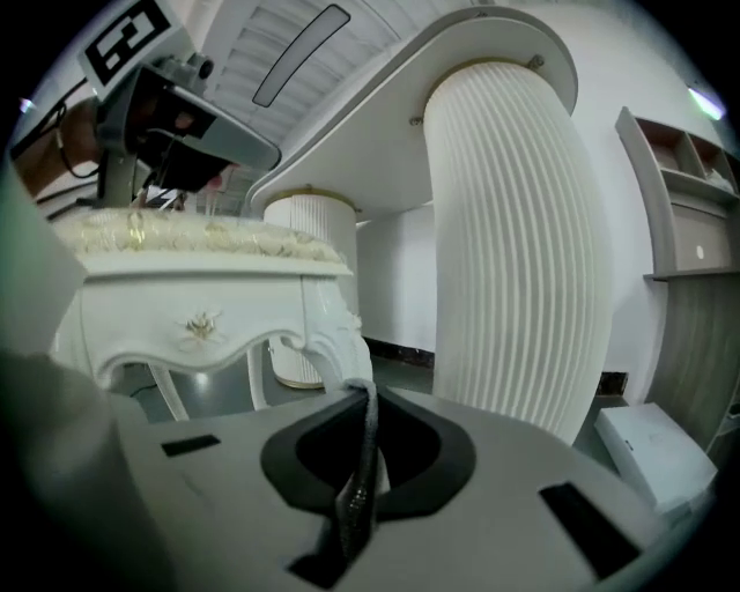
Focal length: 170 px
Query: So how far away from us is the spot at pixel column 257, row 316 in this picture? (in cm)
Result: 10.5 centimetres.
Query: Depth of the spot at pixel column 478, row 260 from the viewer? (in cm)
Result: 18.0 centimetres.
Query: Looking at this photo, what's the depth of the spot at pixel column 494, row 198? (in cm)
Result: 15.1 centimetres.
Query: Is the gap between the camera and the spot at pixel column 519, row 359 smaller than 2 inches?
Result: No.
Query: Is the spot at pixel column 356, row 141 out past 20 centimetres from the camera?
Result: Yes.
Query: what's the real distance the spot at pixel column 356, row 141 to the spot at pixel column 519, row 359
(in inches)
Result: 20.5 inches.
